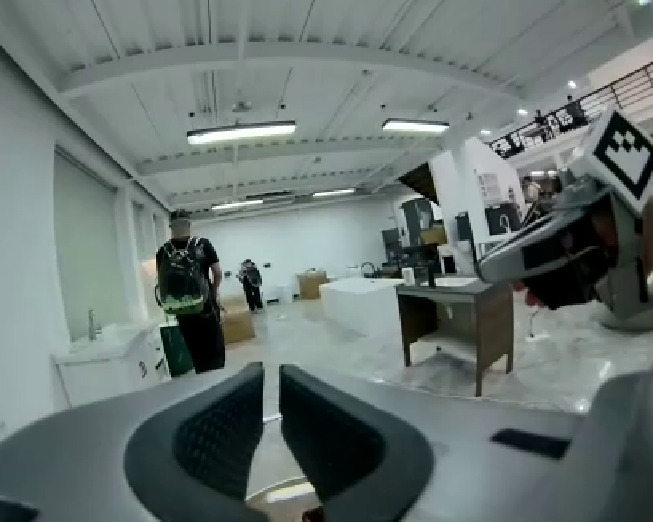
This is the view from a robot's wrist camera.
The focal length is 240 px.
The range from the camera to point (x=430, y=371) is 2.1 metres.
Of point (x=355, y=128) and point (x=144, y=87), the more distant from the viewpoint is point (x=355, y=128).
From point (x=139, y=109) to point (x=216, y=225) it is 3.2 metres.
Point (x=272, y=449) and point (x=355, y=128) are 4.2 metres apart.
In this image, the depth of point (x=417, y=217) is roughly 5.9 metres.
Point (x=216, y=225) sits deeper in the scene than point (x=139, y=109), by 3.1 metres.
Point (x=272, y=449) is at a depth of 1.3 metres.
